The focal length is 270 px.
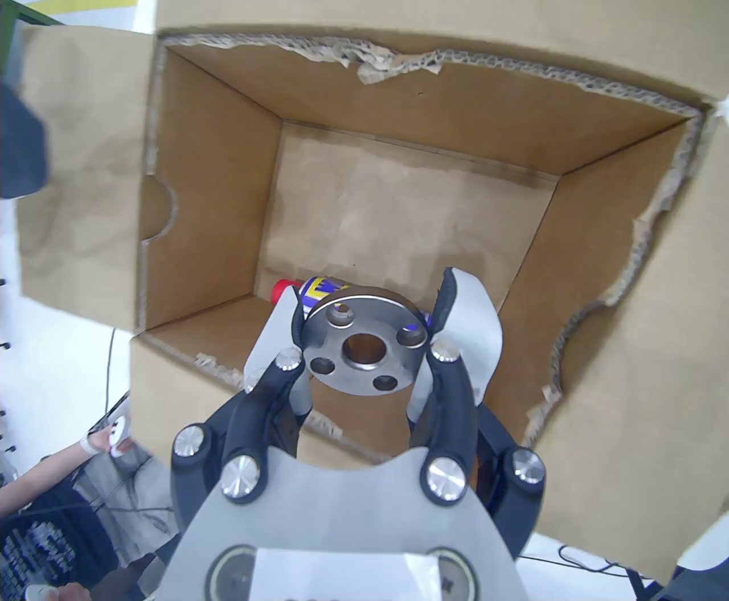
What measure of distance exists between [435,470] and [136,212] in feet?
0.818

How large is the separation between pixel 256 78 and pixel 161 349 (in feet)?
0.740

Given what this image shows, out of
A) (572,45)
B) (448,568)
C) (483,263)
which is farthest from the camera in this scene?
(483,263)

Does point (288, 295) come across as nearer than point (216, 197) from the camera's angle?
Yes

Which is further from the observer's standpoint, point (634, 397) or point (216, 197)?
point (216, 197)

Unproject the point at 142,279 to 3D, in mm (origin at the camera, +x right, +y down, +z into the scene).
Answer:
(-174, -9, 218)

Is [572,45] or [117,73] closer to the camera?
[572,45]

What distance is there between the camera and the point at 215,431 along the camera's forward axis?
7.6cm

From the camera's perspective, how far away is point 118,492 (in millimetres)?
638

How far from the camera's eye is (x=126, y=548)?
0.624m

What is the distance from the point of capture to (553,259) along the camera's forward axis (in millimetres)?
196

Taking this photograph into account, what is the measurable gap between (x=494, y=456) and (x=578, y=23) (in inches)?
6.54

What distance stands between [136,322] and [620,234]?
1.116 feet

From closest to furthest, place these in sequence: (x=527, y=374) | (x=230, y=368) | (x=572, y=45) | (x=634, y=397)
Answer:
(x=572, y=45) < (x=634, y=397) < (x=527, y=374) < (x=230, y=368)

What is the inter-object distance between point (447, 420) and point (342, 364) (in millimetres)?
54

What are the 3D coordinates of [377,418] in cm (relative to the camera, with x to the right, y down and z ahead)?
(1.8, 10.0, 21.0)

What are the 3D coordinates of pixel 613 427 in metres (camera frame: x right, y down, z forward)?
(0.135, 0.071, 0.128)

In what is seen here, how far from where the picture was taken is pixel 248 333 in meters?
0.276

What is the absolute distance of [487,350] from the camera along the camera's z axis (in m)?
0.085

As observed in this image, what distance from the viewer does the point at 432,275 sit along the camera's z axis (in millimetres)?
289

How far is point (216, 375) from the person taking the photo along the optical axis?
0.213 metres

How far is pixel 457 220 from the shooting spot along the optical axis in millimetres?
269

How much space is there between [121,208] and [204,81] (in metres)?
0.115
